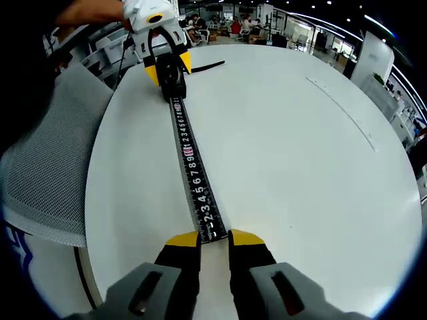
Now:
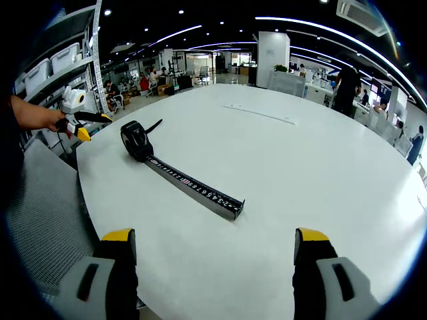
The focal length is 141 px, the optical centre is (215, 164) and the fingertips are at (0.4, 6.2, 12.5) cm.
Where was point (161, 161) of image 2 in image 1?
[185, 109]
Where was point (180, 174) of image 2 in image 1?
[191, 137]
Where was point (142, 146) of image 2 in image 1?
[172, 84]
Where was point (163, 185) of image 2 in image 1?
[167, 141]
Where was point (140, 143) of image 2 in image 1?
[170, 80]
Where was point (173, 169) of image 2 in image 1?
[189, 126]
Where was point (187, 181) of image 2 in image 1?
[190, 152]
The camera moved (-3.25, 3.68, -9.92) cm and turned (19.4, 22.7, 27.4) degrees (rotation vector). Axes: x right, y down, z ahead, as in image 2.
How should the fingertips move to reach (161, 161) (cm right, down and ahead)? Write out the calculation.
In image 1: (185, 109)
Lens distortion: small
Without the rotation = (185, 109) rotated by (-19.4, -22.7, -27.4) degrees = (108, 190)
Parallax in x = 108 − 161 = -53 px
Pixels from centre = 108 − 215 = -107 px
Depth = (focal length × move right − pixels from centre × move ahead) / parallax = (141 × (-3.25) − (-107) × (-9.92)) / (-53) = (-458.25 − 1061.44) / (-53) = -1519.69 / (-53) = 28.7 cm
Right of the camera ≈ -11.6 cm
Down from the camera ≈ -0.7 cm
Offset = (right, down, depth) − fingertips = (-11.6, -0.7, 28.7) − (0.4, 6.2, 12.5) = (-12.0, -6.9, 16.2) cm
Would closing now pinch that exact spot? no
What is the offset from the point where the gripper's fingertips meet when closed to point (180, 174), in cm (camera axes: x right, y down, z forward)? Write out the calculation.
In image 1: (191, 137)
Lens distortion: small
Without the rotation = (191, 137) rotated by (-19.4, -22.7, -27.4) degrees = (127, 216)
Parallax in x = 127 − 180 = -53 px
Pixels from centre = 127 − 215 = -88 px
Depth = (focal length × move right − pixels from centre × move ahead) / parallax = (141 × (-3.25) − (-88) × (-9.92)) / (-53) = (-458.25 − 872.96) / (-53) = -1331.21 / (-53) = 25.1 cm
Right of the camera ≈ -6.5 cm
Down from the camera ≈ 1.7 cm
Offset = (right, down, depth) − fingertips = (-6.5, 1.7, 25.1) − (0.4, 6.2, 12.5) = (-6.9, -4.5, 12.6) cm
Would closing now pinch that exact spot? no
